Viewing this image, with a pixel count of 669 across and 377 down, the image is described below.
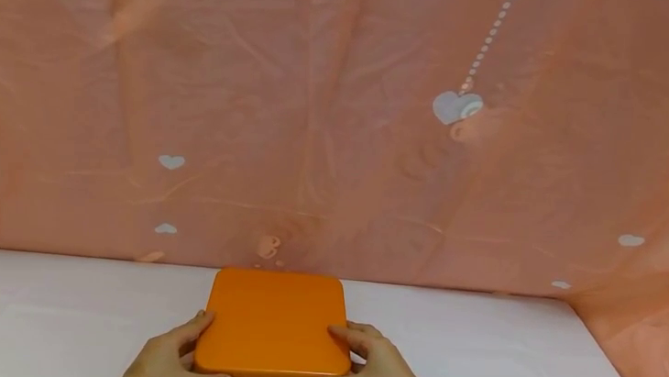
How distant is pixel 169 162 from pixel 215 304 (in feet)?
0.700

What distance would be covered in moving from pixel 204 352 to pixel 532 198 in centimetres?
47.2

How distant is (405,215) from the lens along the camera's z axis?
0.644 meters

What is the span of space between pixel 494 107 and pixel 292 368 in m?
0.410

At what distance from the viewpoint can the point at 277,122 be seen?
51.5 centimetres

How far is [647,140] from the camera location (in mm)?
511

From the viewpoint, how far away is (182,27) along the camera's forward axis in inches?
17.04

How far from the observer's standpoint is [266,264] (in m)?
0.694

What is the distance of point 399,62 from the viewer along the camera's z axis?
48.2cm

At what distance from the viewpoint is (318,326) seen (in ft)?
1.777

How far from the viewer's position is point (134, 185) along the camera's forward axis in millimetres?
568

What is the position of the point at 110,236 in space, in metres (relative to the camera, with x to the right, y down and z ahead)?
(-0.346, 0.082, 0.642)

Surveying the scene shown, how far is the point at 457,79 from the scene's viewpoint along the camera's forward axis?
50.7cm

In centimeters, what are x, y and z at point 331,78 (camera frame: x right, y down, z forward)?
(-0.5, -13.3, 48.3)

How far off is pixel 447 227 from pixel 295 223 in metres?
0.223

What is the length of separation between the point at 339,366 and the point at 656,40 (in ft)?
1.623

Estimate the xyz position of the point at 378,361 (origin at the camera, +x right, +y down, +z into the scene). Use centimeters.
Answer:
(4.7, 21.0, 47.0)

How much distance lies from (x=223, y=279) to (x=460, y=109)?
15.73 inches
